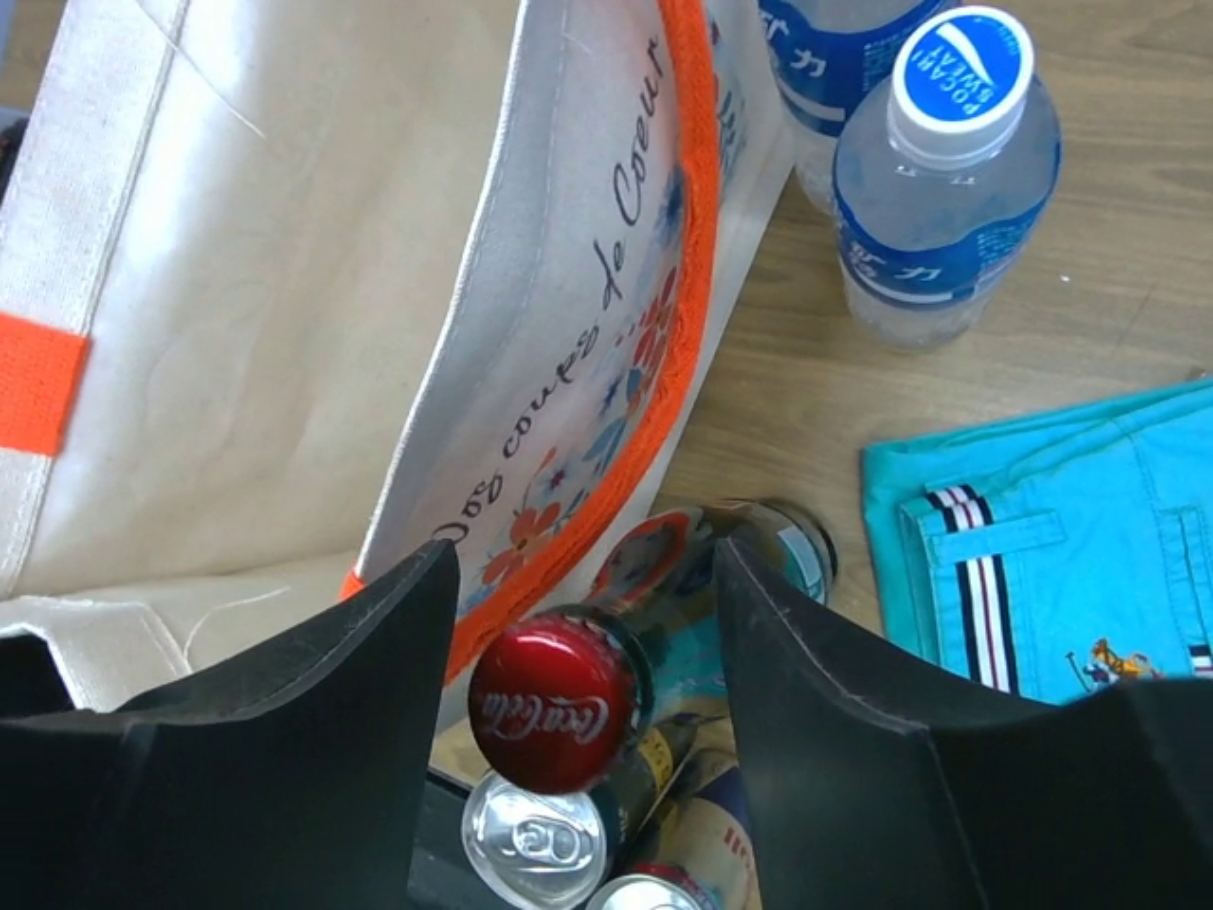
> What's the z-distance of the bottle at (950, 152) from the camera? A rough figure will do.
18 cm
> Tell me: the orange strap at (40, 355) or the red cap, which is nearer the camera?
The red cap
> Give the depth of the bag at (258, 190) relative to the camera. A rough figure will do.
25 cm
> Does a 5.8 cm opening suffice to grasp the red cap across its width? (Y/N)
Y
